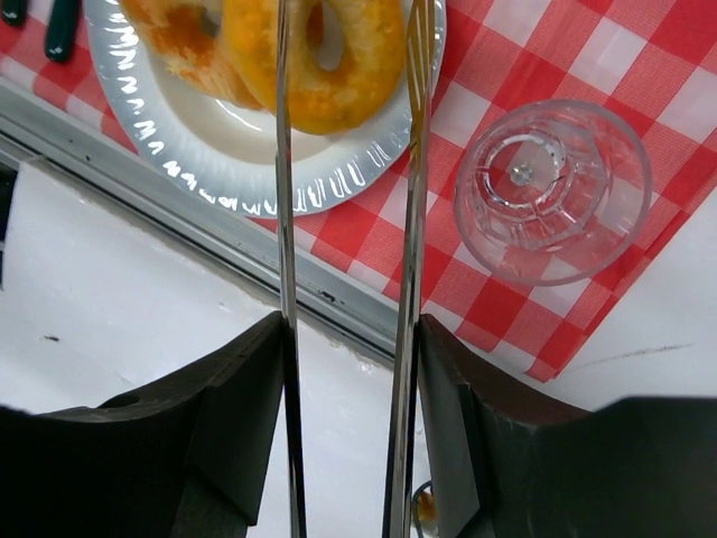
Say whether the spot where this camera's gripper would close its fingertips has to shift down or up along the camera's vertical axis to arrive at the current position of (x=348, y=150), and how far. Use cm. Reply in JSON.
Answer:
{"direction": "up", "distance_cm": 8.7}

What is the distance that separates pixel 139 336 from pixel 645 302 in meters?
0.39

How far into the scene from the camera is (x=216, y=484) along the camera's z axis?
83mm

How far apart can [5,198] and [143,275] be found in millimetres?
128

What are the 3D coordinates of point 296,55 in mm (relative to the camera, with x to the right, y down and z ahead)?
(-34, -99, 206)

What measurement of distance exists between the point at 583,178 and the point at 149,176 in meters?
0.30

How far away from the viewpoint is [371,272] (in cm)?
30.4

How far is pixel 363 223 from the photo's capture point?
11.66 inches

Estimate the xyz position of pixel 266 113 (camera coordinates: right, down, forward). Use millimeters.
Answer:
(-66, -98, 282)

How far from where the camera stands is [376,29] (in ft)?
0.67

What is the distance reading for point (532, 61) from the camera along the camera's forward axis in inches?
9.85

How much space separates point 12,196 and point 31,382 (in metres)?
0.19

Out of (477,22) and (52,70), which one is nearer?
(477,22)

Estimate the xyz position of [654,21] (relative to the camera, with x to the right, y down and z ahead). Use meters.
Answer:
(0.153, -0.130, 0.232)

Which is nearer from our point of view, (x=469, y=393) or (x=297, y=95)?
(x=469, y=393)

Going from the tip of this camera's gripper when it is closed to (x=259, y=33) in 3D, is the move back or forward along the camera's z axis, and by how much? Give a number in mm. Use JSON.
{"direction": "forward", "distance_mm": 45}

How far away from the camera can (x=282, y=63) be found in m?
0.20

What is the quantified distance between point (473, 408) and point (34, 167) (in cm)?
39.4

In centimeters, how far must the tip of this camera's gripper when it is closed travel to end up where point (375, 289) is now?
15.9

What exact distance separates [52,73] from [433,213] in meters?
0.28

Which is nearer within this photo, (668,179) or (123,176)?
(668,179)

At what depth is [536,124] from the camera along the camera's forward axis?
25.6cm

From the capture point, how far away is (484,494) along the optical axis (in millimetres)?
64

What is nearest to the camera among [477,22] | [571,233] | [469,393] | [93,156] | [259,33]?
[469,393]

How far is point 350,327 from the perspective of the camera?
335 millimetres

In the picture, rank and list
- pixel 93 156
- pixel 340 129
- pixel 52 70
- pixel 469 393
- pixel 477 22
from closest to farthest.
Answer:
pixel 469 393
pixel 340 129
pixel 477 22
pixel 52 70
pixel 93 156

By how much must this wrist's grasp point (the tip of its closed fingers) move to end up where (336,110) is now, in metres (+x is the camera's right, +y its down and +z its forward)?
(-0.010, -0.096, 0.067)
